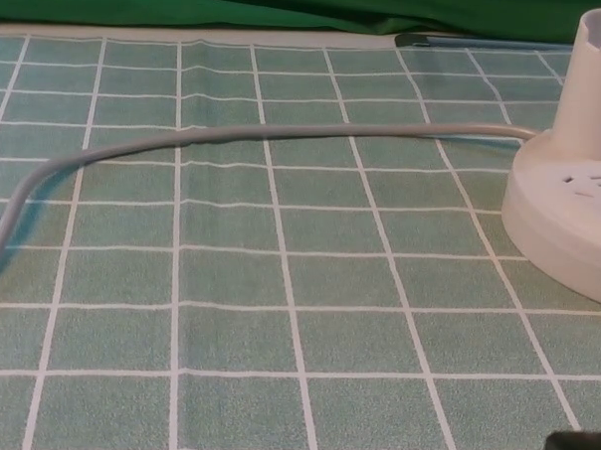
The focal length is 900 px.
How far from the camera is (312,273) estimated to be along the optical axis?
1.327 feet

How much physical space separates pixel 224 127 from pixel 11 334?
19.5 cm

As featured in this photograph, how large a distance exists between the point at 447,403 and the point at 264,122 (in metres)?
0.235

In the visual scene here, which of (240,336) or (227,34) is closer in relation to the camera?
(240,336)

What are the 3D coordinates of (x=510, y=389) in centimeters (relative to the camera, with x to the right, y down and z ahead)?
(8.2, 6.4, 35.0)

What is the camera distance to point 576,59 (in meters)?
0.411

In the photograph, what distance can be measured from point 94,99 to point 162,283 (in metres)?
0.181

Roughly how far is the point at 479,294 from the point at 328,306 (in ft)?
0.224

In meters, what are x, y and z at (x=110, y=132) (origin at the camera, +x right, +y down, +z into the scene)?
(-0.105, -0.051, 0.499)

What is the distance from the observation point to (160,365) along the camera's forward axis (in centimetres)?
34.7

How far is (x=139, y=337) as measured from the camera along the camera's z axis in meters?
0.359

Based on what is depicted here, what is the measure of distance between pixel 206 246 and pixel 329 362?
0.304ft

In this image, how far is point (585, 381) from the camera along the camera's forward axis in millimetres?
357

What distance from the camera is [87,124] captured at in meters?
0.505

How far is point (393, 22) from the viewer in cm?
62.3

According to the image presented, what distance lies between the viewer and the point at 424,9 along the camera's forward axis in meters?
0.615

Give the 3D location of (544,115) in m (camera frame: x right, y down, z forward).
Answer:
(0.145, -0.065, 0.548)

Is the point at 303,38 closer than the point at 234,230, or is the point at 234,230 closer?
the point at 234,230

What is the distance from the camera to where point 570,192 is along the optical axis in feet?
1.334

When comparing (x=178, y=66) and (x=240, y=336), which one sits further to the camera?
(x=178, y=66)

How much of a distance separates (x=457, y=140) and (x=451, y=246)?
0.357 ft
